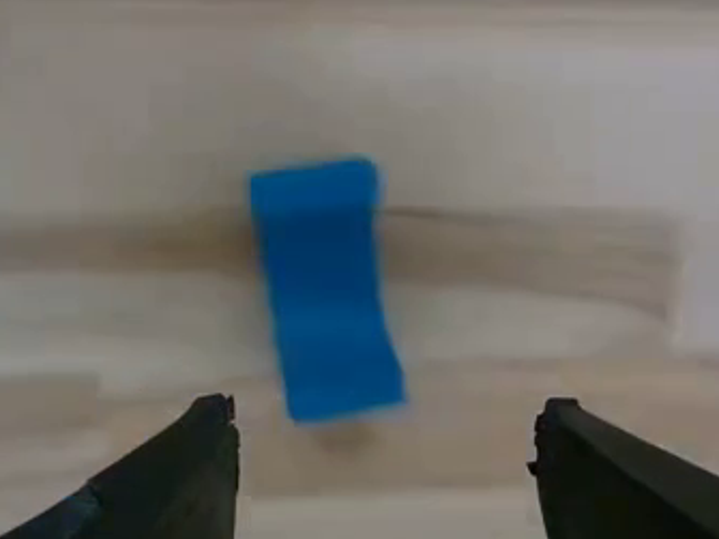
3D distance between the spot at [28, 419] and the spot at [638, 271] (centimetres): 18
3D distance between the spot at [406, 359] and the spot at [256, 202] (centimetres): 7
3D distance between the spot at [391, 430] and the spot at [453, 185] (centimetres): 7
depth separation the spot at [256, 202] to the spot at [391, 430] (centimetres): 5
